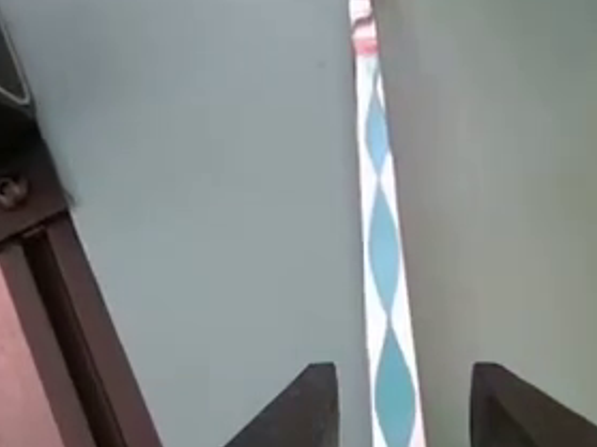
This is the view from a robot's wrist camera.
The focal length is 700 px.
The depth at the spot at pixel x=191, y=18 is seventeen centimetres.
The direct distance between the blue-and-white diamond-patterned handle at x=373, y=202 and the spot at pixel x=1, y=349 works out to ninety-seven centimetres.
From the viewpoint of this photo, the spot at pixel x=322, y=403 is nine centimetres away.
The depth of the blue-and-white diamond-patterned handle at x=373, y=202 is fifteen centimetres.
